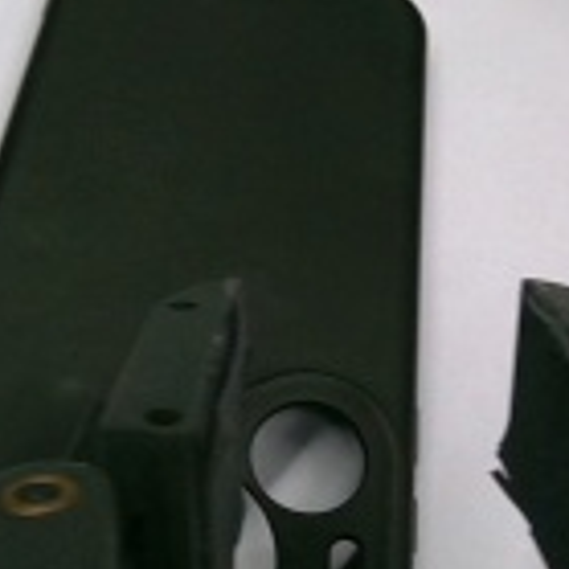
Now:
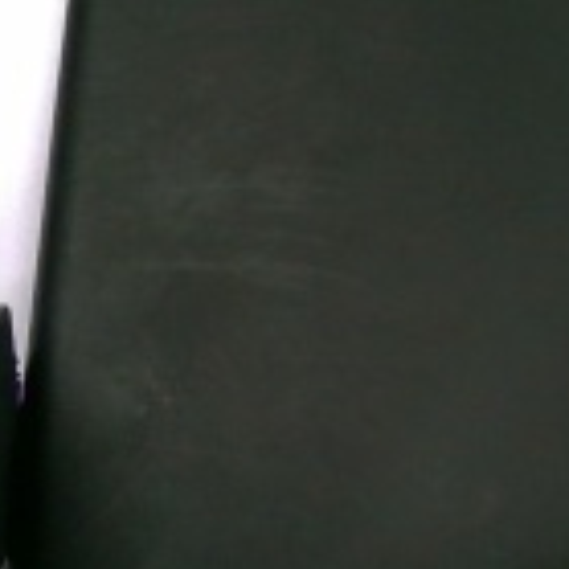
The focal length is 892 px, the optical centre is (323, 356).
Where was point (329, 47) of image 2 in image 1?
[202, 72]
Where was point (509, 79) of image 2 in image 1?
[308, 107]
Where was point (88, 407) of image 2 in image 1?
[15, 239]
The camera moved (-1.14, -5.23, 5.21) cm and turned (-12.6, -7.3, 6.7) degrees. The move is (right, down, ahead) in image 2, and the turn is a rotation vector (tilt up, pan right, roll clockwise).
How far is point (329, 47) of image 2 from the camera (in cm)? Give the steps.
Match in image 1: (202, 72)
Lens distortion: small
With the camera's turn undone = (202, 72) rotated by (12.6, 7.3, -6.7) degrees = (263, -147)
Shift in y = -147 - 47 = -194 px
Pixels from centre = -147 - 356 = -503 px
Depth = (focal length · move down - pixels from centre · move ahead) / shift = (892 · (-5.23) - (-503) · 5.21) / (-194) = (-4665.16 - (-2620.63)) / (-194) = -2044.53 / (-194) = 10.5 cm
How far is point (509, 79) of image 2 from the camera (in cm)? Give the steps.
Match in image 1: (308, 107)
Lens distortion: small
With the camera's turn undone = (308, 107) rotated by (12.6, 7.3, -6.7) degrees = (382, -127)
Shift in y = -127 - 79 = -206 px
Pixels from centre = -127 - 356 = -483 px
Depth = (focal length · move down - pixels from centre · move ahead) / shift = (892 · (-5.23) - (-483) · 5.21) / (-206) = (-4665.16 - (-2516.43)) / (-206) = -2148.73 / (-206) = 10.4 cm
